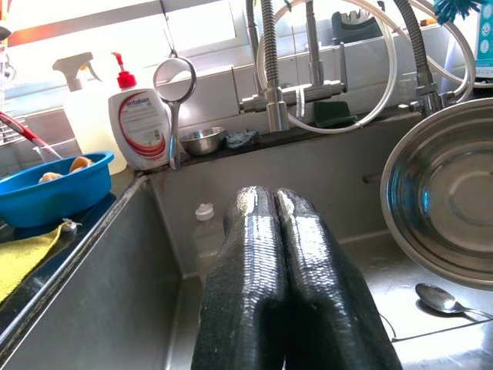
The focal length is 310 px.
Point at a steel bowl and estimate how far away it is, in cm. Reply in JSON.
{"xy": [437, 177], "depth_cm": 29.7}
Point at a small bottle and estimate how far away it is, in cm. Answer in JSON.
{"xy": [139, 119], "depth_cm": 50.4}
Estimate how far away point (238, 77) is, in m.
0.538
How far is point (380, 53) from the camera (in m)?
0.548
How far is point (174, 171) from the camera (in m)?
0.537
